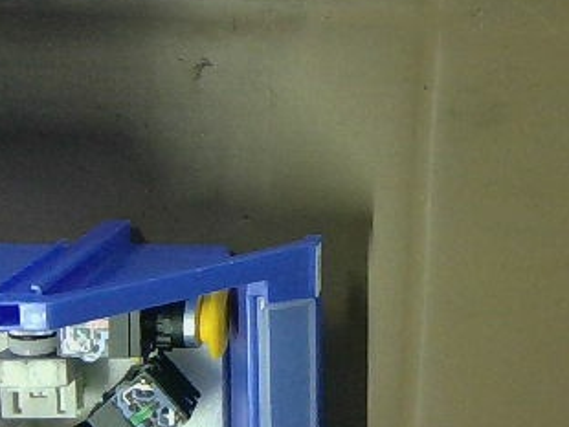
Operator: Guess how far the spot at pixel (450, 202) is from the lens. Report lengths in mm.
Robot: 444 millimeters.
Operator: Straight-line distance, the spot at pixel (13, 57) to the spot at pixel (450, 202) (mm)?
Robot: 239 millimeters.
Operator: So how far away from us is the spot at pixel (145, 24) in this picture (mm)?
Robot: 444 millimeters.
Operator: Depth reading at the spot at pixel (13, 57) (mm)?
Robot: 456 millimeters.
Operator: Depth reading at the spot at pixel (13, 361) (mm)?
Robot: 443 millimeters.
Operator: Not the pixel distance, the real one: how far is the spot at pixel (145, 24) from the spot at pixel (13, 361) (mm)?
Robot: 179 millimeters.
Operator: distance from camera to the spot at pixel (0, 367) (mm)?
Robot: 444 millimeters.
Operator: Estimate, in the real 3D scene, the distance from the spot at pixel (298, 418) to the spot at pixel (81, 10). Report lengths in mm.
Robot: 232 millimeters.
